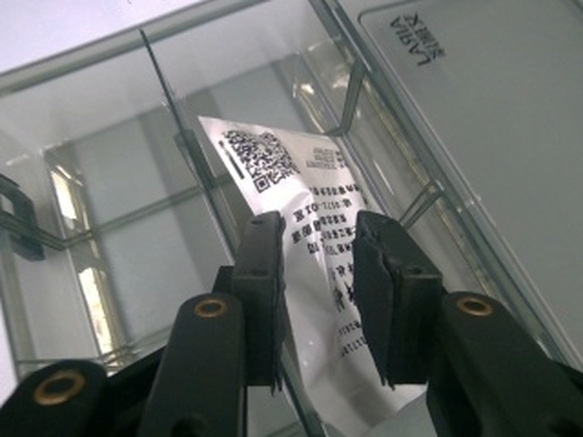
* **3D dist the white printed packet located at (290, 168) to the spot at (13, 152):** 12.3 cm
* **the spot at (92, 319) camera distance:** 14.7 cm
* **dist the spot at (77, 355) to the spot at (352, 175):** 12.2 cm
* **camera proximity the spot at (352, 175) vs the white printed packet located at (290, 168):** The white printed packet located at (290, 168)
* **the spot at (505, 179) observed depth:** 16.3 cm
